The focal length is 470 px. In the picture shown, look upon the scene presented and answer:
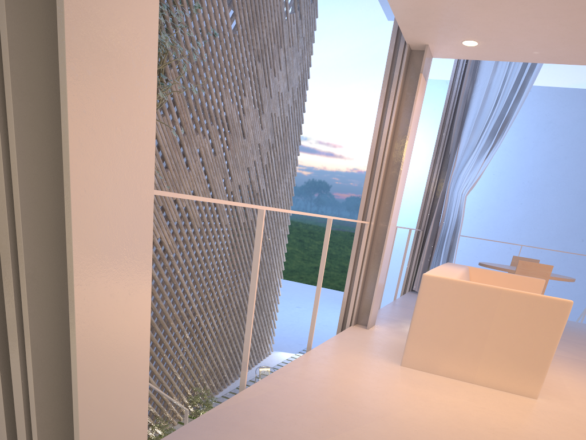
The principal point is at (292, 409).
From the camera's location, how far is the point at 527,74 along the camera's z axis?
3.24m

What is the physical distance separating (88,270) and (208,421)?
22.7 inches

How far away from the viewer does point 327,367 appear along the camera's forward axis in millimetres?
1657

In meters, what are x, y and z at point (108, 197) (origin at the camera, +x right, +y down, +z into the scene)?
(-0.23, -0.26, 0.58)

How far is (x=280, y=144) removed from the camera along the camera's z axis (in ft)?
16.3

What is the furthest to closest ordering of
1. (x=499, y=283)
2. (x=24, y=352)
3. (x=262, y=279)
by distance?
(x=262, y=279)
(x=499, y=283)
(x=24, y=352)

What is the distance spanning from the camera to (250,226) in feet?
15.5

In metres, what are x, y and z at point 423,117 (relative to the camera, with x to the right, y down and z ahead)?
(2.47, -5.50, 8.88)

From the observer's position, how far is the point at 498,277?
2.44 m

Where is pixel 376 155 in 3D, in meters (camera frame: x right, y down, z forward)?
(0.37, -1.13, 2.09)

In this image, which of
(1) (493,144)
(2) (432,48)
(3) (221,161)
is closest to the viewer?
(2) (432,48)

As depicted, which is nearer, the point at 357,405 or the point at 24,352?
the point at 24,352

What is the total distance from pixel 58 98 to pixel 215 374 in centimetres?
444

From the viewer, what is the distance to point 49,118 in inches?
22.4

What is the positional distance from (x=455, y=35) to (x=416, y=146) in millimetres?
8374

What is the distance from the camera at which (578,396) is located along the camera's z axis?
1.79 meters

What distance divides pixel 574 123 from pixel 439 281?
892cm

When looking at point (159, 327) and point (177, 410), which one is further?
point (177, 410)

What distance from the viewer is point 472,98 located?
3.44 meters

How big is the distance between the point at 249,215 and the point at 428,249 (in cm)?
189

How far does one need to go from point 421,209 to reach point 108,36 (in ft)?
12.0

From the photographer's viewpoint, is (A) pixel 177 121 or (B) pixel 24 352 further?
(A) pixel 177 121

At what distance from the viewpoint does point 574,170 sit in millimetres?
8279
